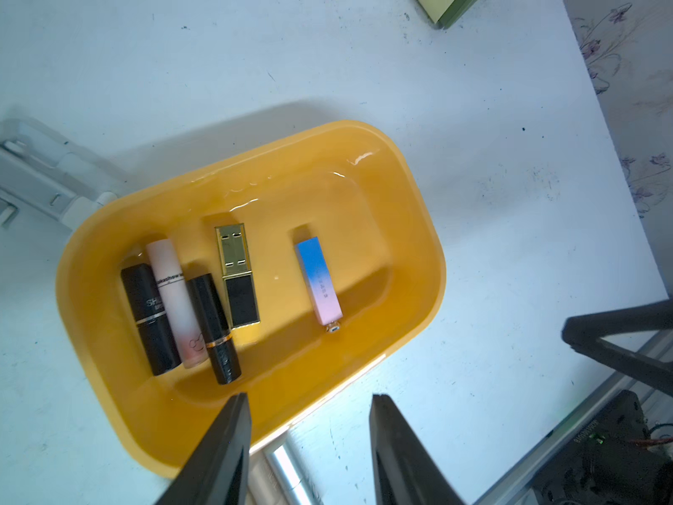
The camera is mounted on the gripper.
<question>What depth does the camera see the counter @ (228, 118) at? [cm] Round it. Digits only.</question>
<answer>25</answer>
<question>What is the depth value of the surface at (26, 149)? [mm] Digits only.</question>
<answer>185</answer>
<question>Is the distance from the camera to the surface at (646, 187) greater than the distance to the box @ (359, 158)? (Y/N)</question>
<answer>Y.</answer>
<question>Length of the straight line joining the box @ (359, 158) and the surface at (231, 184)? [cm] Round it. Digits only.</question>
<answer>11</answer>
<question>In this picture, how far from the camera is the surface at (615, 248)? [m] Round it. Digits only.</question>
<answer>0.43</answer>
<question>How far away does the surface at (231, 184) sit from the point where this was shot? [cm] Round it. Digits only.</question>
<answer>21</answer>
